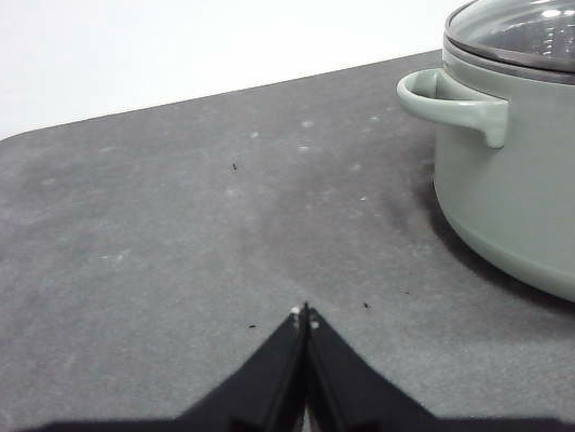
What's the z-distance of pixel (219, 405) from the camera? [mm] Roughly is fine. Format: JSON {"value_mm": 82}
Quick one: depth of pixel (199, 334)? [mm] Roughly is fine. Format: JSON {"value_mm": 310}
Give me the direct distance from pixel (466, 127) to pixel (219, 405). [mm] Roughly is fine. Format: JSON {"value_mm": 210}
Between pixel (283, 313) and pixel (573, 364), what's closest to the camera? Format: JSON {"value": "pixel (573, 364)"}
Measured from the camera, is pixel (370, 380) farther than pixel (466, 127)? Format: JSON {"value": false}
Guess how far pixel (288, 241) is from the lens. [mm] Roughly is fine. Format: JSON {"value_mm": 383}
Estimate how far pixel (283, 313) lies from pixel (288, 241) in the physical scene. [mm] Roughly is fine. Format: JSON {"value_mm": 82}
